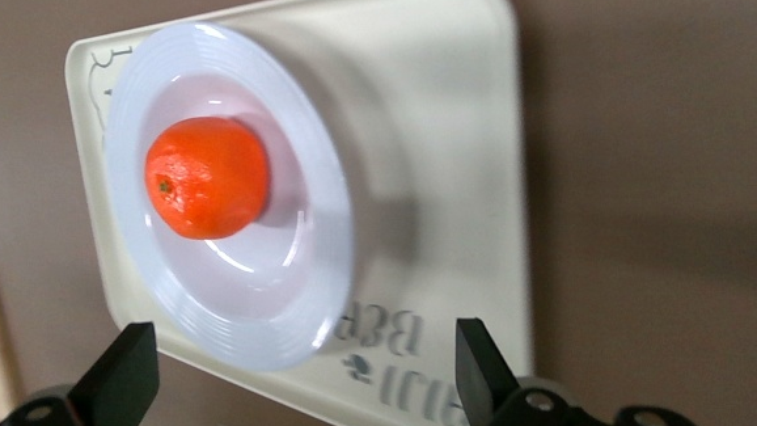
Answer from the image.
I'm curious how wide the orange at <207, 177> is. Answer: 7.4 centimeters.
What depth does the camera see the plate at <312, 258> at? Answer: 31.0 centimeters.
